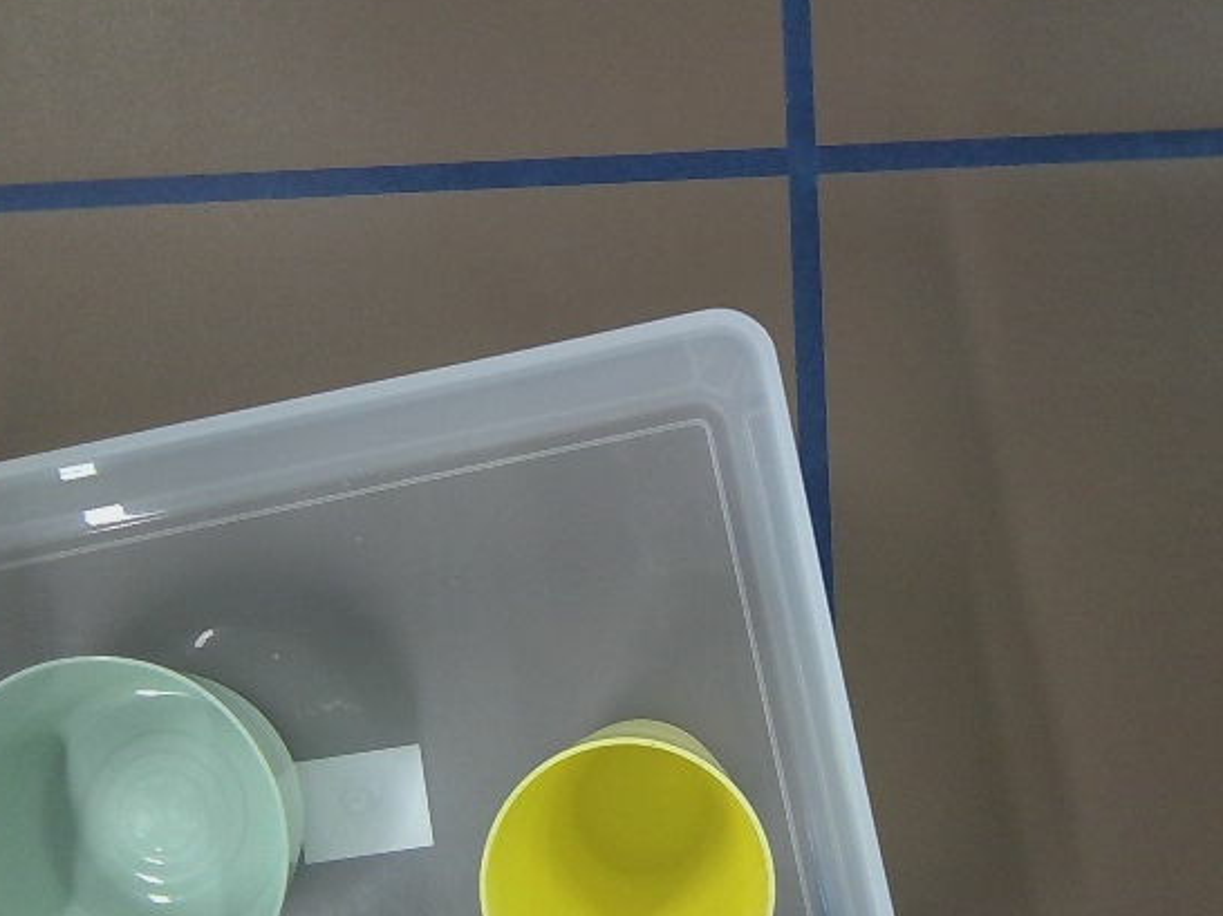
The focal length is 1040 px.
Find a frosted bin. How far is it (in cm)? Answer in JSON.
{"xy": [498, 599], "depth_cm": 35.8}
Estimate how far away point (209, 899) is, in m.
0.348
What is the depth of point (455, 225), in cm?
36.4
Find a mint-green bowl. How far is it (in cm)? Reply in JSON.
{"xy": [101, 834], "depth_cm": 35.0}
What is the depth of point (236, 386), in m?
0.364
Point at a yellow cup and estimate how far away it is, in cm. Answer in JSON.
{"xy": [632, 876], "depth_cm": 34.3}
